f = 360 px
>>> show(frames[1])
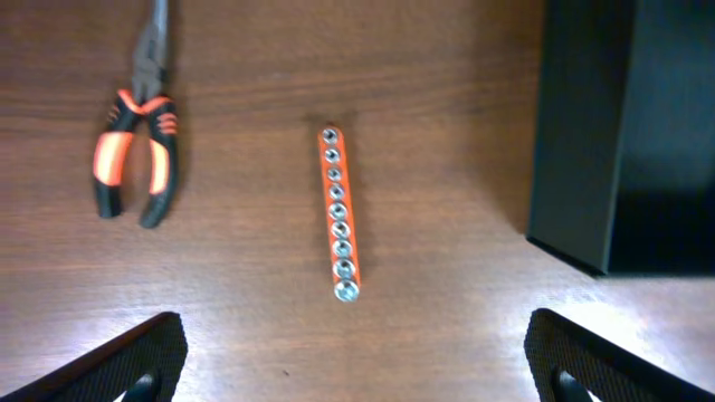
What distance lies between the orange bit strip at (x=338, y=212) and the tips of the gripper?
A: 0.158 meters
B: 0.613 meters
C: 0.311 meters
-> A
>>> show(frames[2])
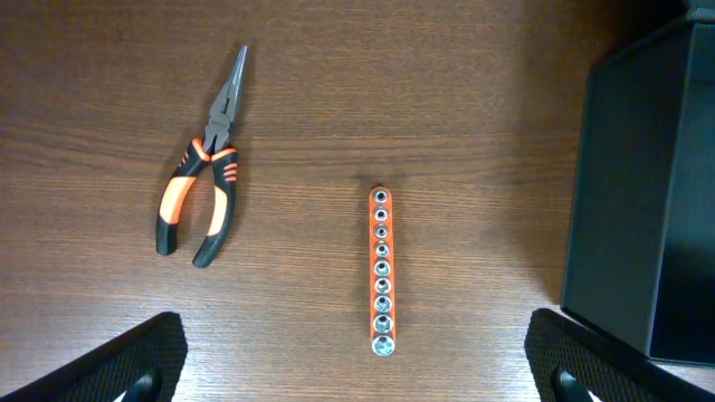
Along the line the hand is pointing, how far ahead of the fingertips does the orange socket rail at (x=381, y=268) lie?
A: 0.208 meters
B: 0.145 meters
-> B
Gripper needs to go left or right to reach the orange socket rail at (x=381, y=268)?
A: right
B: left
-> A
